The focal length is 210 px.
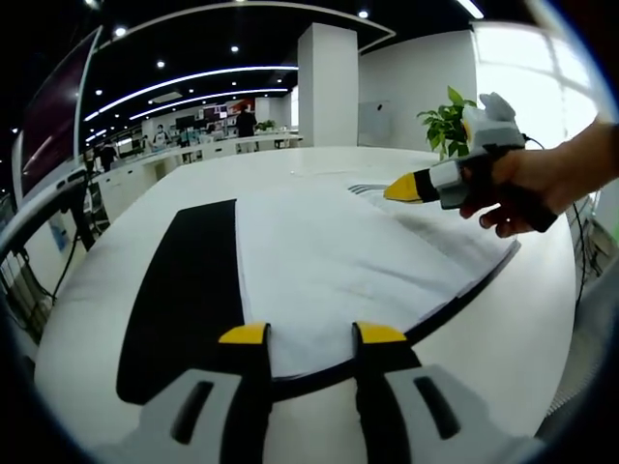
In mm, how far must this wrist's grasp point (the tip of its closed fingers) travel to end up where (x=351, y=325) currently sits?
23

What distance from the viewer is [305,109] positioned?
2.601 m

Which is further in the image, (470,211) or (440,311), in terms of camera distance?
(470,211)

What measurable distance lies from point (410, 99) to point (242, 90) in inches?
206.89

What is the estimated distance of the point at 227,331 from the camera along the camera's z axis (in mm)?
118

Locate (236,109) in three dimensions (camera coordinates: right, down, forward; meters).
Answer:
(-2.440, -3.957, 5.429)

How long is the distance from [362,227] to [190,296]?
7.45 inches

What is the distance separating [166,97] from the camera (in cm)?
378.4

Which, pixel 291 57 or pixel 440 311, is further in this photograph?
pixel 291 57

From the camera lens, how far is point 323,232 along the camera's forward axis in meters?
0.222

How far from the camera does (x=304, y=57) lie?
2223 mm

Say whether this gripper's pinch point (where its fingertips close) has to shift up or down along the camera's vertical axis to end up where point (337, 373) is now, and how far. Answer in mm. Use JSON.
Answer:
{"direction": "down", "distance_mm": 22}

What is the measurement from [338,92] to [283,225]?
2943mm

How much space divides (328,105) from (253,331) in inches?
116.82

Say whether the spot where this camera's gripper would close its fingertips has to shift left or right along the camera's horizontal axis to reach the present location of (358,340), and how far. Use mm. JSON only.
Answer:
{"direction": "right", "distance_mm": 20}

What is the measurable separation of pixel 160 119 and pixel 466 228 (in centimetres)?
780.8

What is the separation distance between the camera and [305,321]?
126 millimetres

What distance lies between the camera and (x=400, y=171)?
53.7cm

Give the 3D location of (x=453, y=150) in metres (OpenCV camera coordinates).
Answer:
(0.569, -0.327, 0.626)

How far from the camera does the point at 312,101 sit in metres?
2.351

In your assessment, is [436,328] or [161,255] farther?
[161,255]

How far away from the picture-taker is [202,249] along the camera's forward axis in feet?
0.668

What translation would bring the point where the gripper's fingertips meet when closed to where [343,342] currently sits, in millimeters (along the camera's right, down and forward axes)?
(16, 9, -5)

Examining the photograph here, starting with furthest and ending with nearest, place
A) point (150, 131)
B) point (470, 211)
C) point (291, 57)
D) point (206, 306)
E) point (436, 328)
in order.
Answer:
point (150, 131)
point (291, 57)
point (470, 211)
point (206, 306)
point (436, 328)

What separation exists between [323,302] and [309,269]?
0.039m

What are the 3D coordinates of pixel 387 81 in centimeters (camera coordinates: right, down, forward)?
(128.5, -254.8, 258.9)

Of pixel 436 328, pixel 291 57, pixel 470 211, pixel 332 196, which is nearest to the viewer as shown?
pixel 436 328
